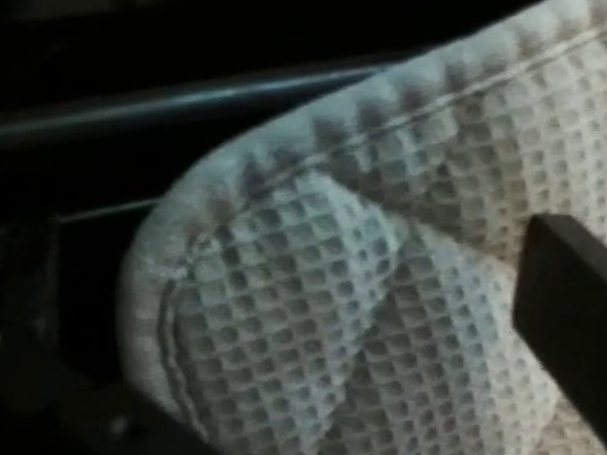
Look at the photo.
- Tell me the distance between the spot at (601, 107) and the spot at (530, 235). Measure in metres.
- 0.04 metres.
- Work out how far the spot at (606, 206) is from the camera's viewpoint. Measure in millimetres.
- 197 millimetres.
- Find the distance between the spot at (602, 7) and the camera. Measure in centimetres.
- 18 centimetres.
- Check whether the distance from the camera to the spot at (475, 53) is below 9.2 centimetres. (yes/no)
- No.
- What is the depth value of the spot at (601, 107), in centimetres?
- 19 centimetres.
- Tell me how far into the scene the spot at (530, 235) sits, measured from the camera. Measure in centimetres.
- 17 centimetres.
